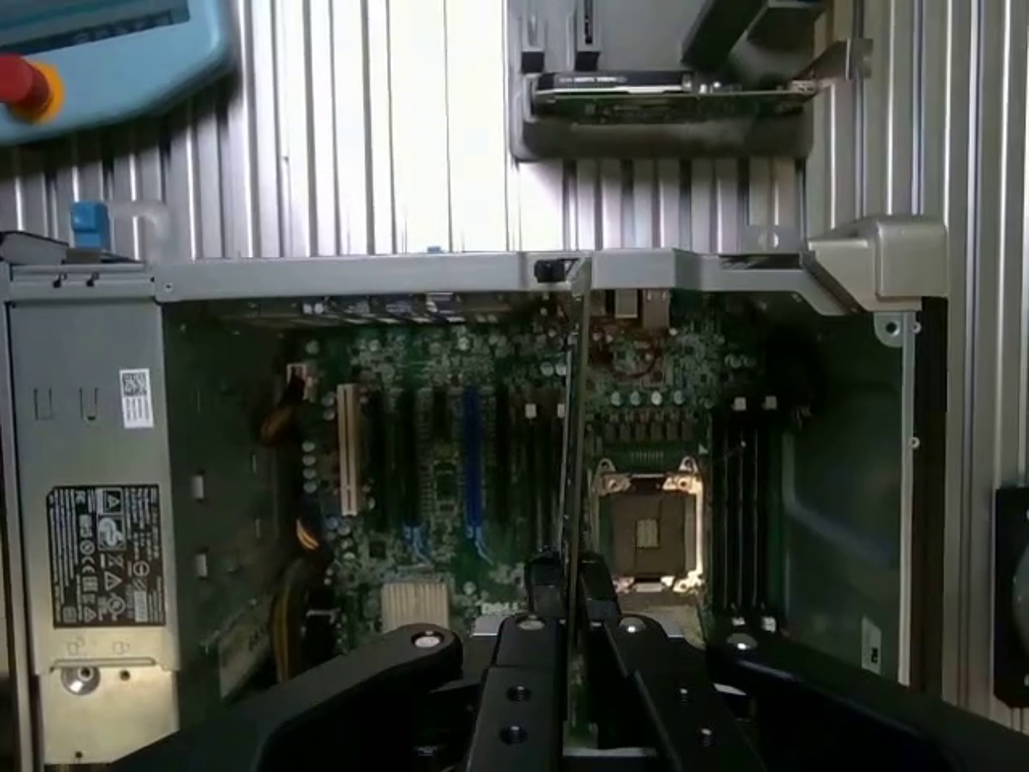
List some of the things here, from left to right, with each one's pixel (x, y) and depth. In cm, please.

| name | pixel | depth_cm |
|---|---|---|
| blue plastic clip | [90, 221] | 27.4 |
| green circuit board | [431, 460] | 42.5 |

